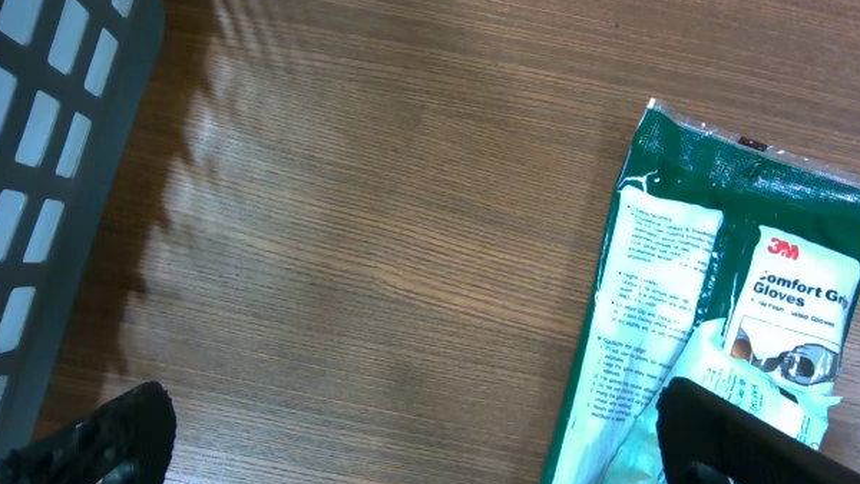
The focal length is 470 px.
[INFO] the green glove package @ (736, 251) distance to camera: 23.1 centimeters
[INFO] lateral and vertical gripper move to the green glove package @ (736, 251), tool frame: 16.0 centimeters right, 3.3 centimeters down
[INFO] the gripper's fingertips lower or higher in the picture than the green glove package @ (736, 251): lower
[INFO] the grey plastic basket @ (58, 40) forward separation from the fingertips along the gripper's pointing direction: 10.9 centimeters
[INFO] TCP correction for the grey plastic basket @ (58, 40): 12.8 centimeters left, 6.5 centimeters up
